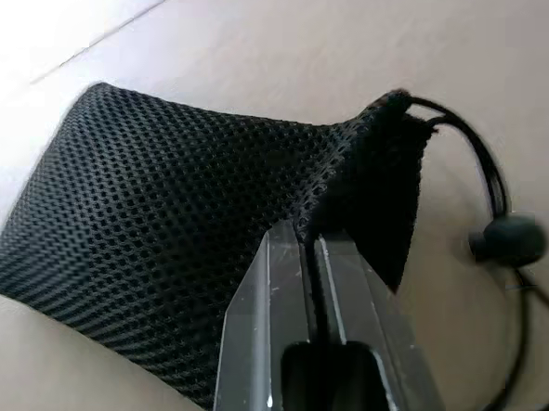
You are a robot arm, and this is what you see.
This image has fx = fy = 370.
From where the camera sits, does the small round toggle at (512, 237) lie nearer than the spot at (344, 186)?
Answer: No
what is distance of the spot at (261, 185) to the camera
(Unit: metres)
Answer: 0.115
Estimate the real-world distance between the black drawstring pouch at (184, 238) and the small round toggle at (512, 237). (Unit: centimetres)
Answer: 10.0
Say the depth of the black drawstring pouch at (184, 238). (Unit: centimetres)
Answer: 11.4
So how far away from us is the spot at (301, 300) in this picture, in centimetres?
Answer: 6.3
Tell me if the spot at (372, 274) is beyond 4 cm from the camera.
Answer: Yes
